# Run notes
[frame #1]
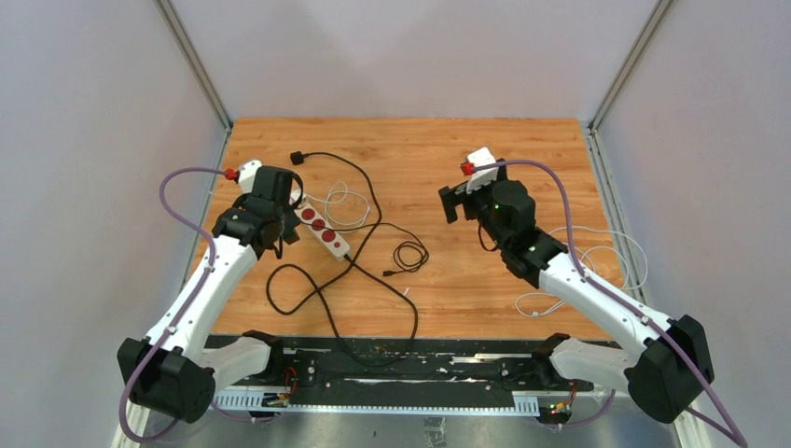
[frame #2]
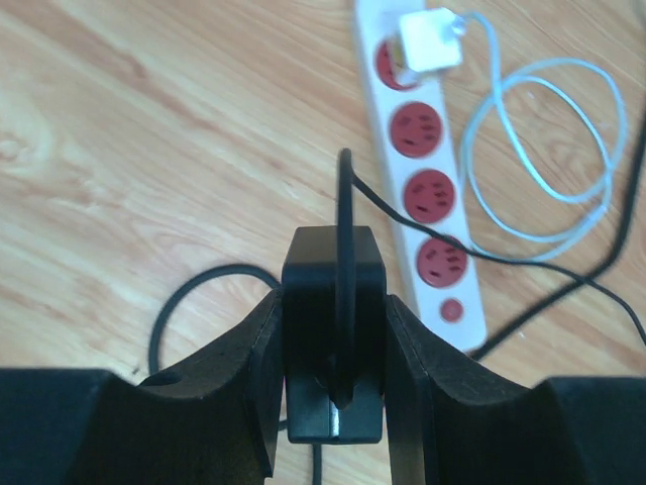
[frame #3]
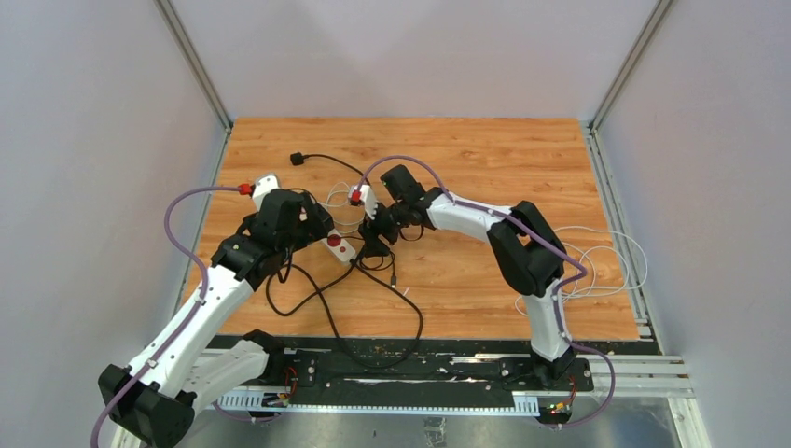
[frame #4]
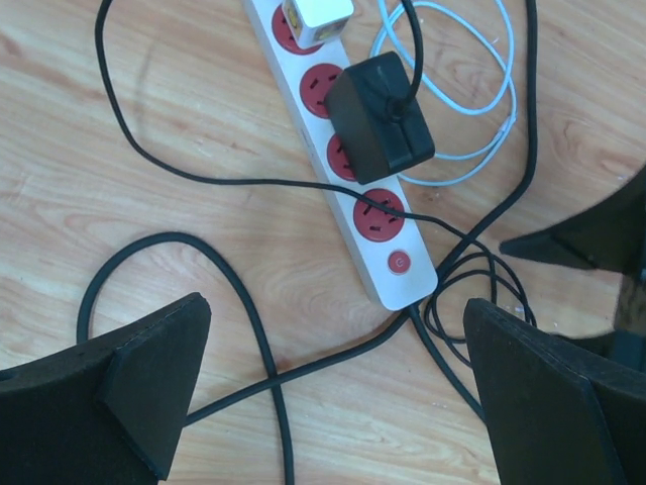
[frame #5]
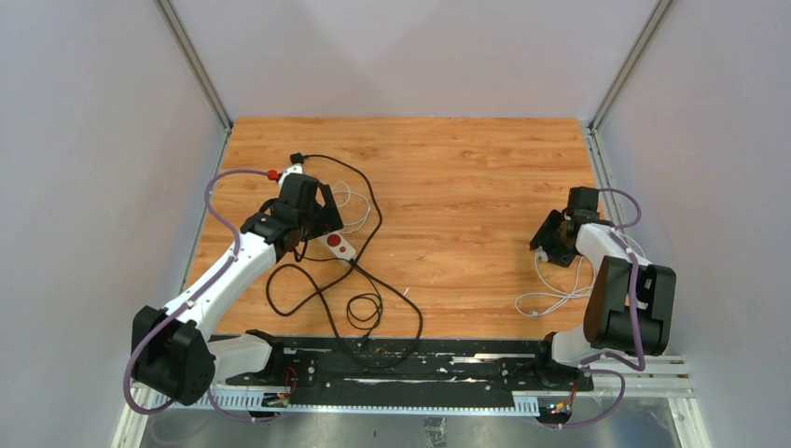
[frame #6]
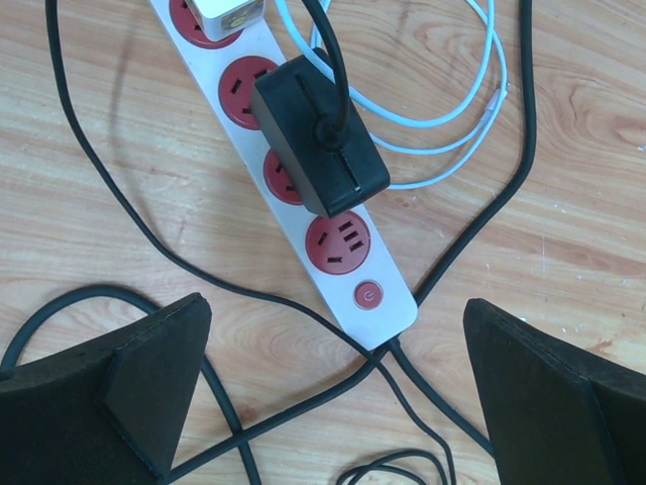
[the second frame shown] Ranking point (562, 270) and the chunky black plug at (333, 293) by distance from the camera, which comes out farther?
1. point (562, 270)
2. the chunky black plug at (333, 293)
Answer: 1.
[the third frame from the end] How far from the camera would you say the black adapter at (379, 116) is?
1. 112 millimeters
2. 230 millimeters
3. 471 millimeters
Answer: 2.
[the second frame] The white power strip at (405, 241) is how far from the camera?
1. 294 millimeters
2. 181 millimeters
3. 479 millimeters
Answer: 1.
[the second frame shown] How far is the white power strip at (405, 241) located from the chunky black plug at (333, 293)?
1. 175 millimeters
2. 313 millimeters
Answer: 1.
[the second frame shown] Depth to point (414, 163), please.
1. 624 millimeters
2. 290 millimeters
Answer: 2.
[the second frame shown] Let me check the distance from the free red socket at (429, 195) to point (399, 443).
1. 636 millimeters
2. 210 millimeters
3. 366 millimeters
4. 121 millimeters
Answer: 2.
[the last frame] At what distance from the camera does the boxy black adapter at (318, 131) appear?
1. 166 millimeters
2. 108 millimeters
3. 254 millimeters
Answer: 1.
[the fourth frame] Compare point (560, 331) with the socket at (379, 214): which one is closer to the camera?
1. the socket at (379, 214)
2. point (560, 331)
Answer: 1.
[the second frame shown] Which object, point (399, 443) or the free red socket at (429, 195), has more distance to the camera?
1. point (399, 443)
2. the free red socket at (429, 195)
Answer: 2.
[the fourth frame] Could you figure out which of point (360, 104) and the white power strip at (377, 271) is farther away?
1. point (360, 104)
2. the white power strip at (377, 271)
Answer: 2.
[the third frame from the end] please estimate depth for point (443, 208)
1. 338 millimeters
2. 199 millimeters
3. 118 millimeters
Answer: 1.
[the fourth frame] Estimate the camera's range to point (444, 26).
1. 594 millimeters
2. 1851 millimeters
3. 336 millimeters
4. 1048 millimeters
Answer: 3.
